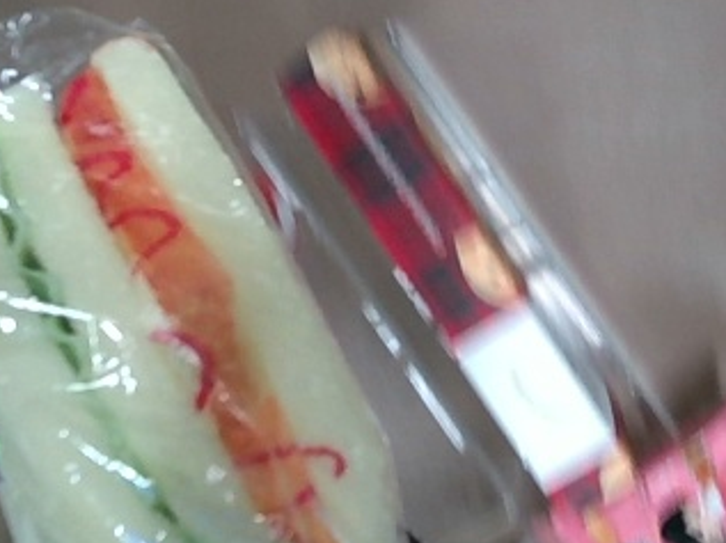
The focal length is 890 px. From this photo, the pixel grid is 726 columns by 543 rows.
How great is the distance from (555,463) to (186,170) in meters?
0.301

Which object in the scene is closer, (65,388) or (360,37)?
(65,388)

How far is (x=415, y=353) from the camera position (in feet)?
1.692

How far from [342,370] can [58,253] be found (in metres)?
0.045

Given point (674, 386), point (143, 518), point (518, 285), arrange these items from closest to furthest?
1. point (143, 518)
2. point (518, 285)
3. point (674, 386)

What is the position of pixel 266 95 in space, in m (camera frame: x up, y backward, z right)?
(0.101, -0.499, -0.054)

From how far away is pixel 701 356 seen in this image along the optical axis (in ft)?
1.622

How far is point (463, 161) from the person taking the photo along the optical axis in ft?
1.605

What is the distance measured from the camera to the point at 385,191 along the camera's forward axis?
1.269ft

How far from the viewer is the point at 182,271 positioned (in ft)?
0.431

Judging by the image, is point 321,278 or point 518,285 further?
point 321,278

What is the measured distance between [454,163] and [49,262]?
375mm

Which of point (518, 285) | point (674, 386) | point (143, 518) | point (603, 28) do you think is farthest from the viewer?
point (674, 386)

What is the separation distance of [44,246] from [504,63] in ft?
1.259

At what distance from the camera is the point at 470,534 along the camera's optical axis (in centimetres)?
53.2

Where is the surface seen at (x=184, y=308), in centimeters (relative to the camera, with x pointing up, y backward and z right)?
(-0.5, -12.9, -2.5)

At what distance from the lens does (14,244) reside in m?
0.134

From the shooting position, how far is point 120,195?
13.6 cm

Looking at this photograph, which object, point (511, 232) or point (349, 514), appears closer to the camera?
point (349, 514)

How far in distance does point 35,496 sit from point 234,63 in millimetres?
407

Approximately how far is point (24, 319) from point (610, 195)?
0.403 metres

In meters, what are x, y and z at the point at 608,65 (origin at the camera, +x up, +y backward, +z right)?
(0.113, -0.470, 0.134)

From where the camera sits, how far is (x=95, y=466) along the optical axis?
0.121m
